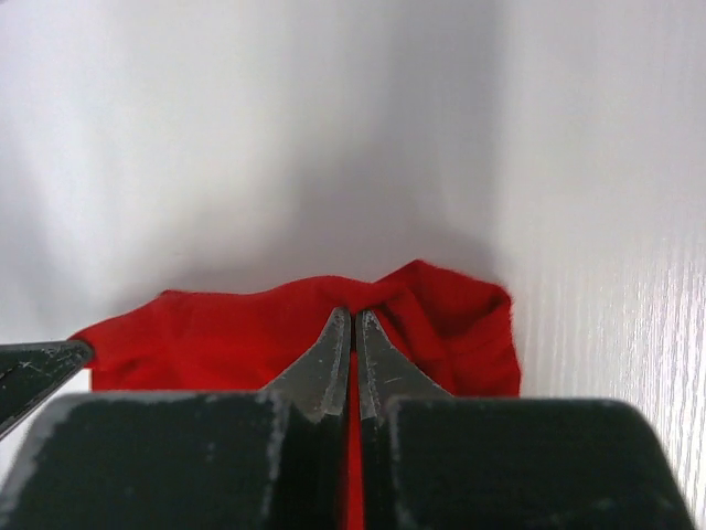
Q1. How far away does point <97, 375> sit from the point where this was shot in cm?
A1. Approx. 26.1 cm

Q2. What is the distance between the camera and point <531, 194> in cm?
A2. Approx. 18.2 cm

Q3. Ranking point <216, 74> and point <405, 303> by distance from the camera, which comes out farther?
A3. Point <216, 74>

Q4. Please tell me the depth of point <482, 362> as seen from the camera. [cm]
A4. Approx. 19.1 cm

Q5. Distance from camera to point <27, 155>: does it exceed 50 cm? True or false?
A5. False

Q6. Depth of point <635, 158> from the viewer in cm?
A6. Approx. 16.5 cm

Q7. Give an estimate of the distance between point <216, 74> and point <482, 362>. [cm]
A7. Approx. 20.9 cm

